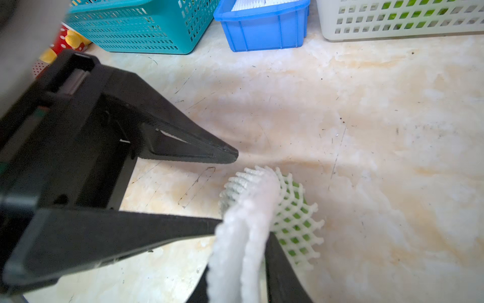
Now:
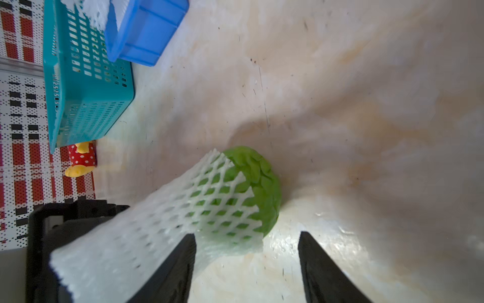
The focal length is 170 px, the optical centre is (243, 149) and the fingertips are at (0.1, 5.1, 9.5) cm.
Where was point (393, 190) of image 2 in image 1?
[426, 285]
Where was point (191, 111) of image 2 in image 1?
[254, 110]
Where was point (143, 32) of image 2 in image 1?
[258, 27]
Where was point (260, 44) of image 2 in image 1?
[354, 114]
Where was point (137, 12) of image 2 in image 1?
[273, 15]
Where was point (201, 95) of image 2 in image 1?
[273, 106]
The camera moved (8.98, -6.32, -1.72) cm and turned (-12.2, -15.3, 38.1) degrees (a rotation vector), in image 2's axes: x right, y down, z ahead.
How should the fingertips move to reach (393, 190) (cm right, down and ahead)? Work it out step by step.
In image 1: (426, 285)
Lens distortion: small
Without the rotation = (426, 285) rotated by (12.2, 15.3, -38.1) degrees = (607, 79)
Shift in x = 607 - 393 = 214 px
Pixels from centre = 607 - 243 = 364 px
Depth = (focal length * move right - pixels from centre * move ahead) / shift = (170 * 8.98 - 364 * (-1.72)) / 214 = (1526.6 - (-626.08)) / 214 = 2152.68 / 214 = 10.1 cm
Right of the camera = (x - centre x) * depth / focal length = (393 - 243) * 10.1 / 170 = 8.9 cm
Down from the camera = (y - centre y) * depth / focal length = (190 - 149) * 10.1 / 170 = 2.4 cm
Offset = (right, down, depth) - fingertips = (8.9, 2.4, 10.1) - (0.1, 5.1, 9.5) = (8.8, -2.7, 0.6) cm
Would the fingertips close on that exact spot? no
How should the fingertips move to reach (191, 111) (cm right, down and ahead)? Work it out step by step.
In image 1: (254, 110)
Lens distortion: small
Without the rotation = (254, 110) rotated by (12.2, 15.3, -38.1) degrees = (258, 56)
Shift in x = 258 - 191 = 67 px
Pixels from centre = 258 - 243 = 15 px
Depth = (focal length * move right - pixels from centre * move ahead) / shift = (170 * 8.98 - 15 * (-1.72)) / 67 = (1526.6 - (-25.8)) / 67 = 1552.4 / 67 = 23.2 cm
Right of the camera: about -7.1 cm
Down from the camera: about -4.8 cm
Offset = (right, down, depth) - fingertips = (-7.1, -4.8, 23.2) - (0.1, 5.1, 9.5) = (-7.2, -9.9, 13.7) cm
Would the fingertips close on that exact spot? no
